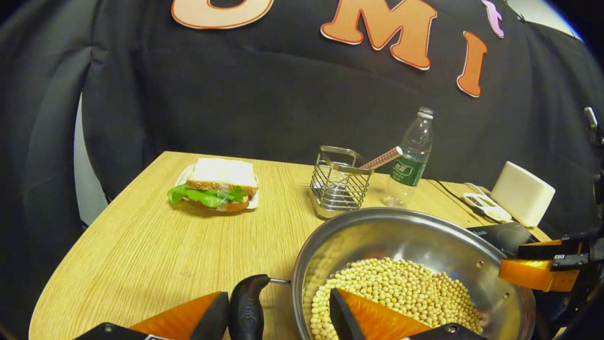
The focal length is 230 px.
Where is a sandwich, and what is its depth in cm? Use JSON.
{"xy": [220, 186], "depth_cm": 30.3}
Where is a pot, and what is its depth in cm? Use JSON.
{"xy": [383, 233], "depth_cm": 24.8}
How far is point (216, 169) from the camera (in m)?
0.334
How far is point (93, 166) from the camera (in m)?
0.503
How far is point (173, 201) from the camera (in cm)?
28.5
